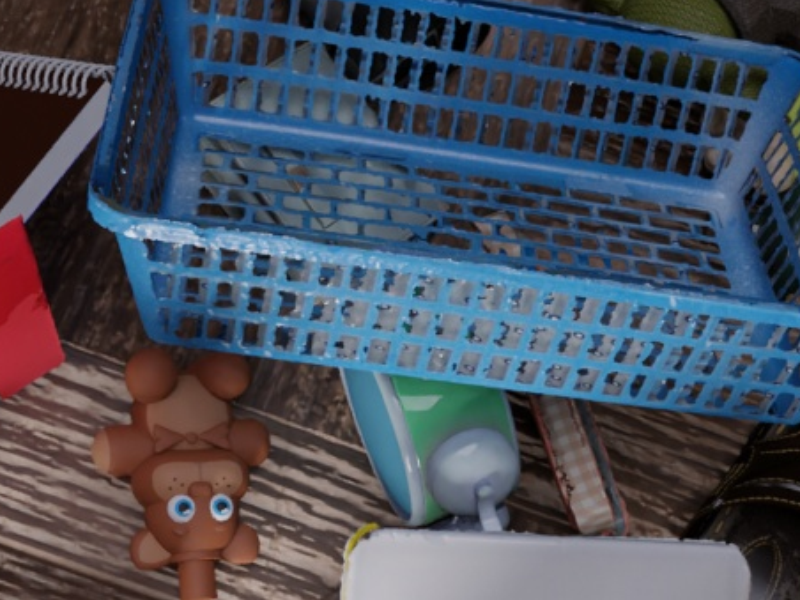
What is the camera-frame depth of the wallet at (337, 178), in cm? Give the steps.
Opposite edges: (197, 196), (448, 197)
Physical size parallel to the image plane ≈ 13.8 cm
Size in pixels = √((448 - 197)² + (197 - 196)²) = 251 px
Focal length ≈ 1620 px
Depth = focal length · physical size / size in pixels = 1620 · 13.8 / 251 = 89.1 cm
